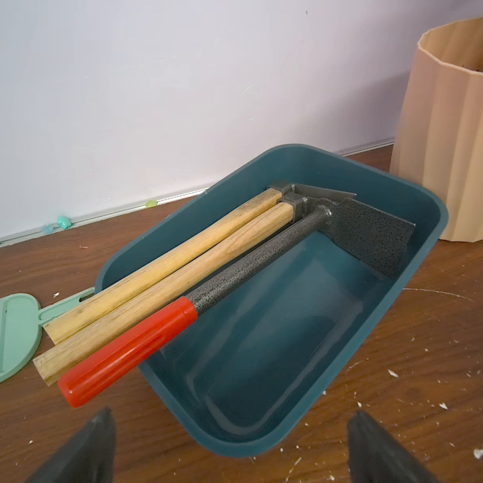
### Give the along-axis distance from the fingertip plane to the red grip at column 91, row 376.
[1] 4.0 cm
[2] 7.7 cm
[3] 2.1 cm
[2]

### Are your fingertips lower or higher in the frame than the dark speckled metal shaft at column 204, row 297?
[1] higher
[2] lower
[2]

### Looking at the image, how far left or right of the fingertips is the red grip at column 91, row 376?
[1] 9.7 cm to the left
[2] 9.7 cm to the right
[1]

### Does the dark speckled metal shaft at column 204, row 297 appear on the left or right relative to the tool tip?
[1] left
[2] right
[1]

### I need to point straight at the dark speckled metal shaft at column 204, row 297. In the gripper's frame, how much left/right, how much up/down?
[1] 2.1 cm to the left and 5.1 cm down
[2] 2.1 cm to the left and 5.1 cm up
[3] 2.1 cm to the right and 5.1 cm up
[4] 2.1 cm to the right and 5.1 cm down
[1]

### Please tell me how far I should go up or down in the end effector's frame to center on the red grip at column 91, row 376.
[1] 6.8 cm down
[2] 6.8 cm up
[1]

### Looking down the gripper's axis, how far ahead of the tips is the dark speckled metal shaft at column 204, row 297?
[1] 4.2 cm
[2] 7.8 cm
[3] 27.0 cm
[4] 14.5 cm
[4]

